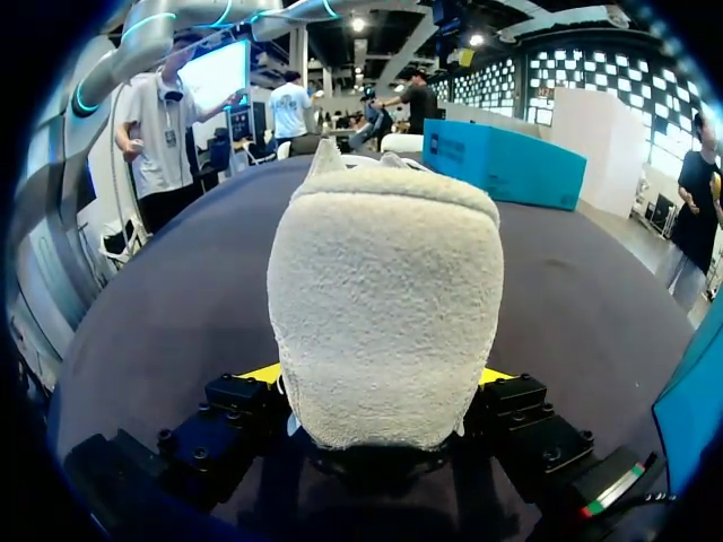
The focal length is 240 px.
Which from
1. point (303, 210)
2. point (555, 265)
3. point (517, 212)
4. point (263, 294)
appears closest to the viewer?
point (303, 210)

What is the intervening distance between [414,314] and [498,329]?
0.134 m

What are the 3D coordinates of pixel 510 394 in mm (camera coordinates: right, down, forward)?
(45, 39, 64)

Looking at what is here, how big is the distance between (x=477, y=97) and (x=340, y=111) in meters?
4.136

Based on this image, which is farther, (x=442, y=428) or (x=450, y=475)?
(x=450, y=475)

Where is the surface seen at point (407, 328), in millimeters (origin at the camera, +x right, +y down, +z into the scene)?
(7, 12, 56)

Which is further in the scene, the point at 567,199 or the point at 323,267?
the point at 567,199

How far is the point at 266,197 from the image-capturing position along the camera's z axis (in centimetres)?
40.7

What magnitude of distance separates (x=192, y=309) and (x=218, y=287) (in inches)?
1.41

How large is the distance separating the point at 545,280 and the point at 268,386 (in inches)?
9.93

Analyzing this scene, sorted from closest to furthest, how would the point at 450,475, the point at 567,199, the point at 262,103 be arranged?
1. the point at 450,475
2. the point at 567,199
3. the point at 262,103

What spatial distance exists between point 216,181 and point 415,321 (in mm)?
3401

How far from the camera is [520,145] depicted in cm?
31.7

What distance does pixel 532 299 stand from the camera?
7.13 inches

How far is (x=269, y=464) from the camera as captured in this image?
0.064 meters

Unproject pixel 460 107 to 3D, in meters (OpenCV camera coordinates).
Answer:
(2.267, -4.639, 4.983)

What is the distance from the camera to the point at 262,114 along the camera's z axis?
11.660 feet

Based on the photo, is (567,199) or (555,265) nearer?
(555,265)

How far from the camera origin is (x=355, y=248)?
5.4cm

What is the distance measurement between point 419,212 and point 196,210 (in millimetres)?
548

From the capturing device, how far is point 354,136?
296.0 centimetres

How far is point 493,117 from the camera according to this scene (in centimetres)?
477.6

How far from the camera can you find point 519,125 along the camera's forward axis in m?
4.583
